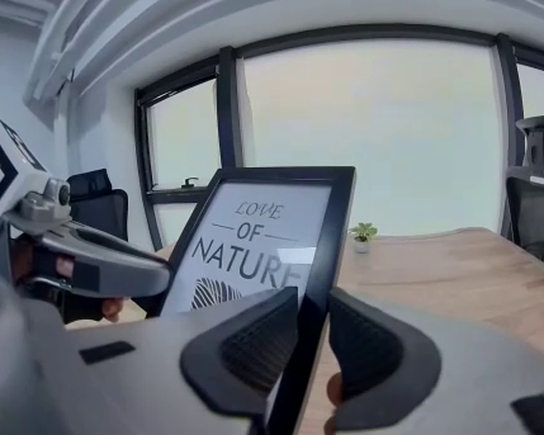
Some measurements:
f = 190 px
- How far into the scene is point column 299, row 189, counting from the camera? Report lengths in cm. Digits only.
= 14.5
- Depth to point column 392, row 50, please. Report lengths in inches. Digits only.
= 26.1
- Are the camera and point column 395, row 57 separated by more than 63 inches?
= No
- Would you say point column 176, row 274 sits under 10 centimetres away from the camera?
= No
